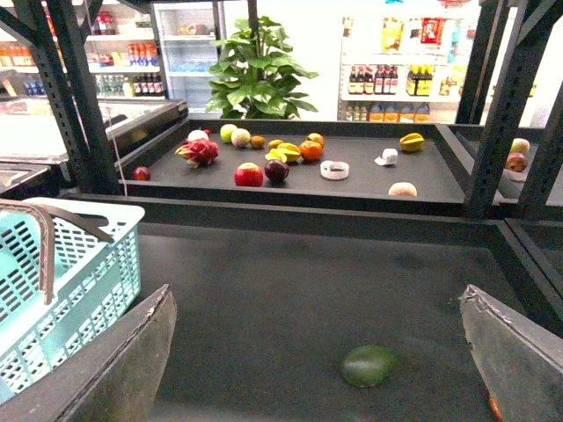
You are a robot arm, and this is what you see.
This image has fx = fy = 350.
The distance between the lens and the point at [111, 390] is 68 millimeters.
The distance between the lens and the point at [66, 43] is 842 millimeters.
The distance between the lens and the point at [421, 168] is 1242 millimeters.
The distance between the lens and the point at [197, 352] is 607 millimeters.
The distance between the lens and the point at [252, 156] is 1378 millimeters.
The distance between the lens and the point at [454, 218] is 850 millimeters.
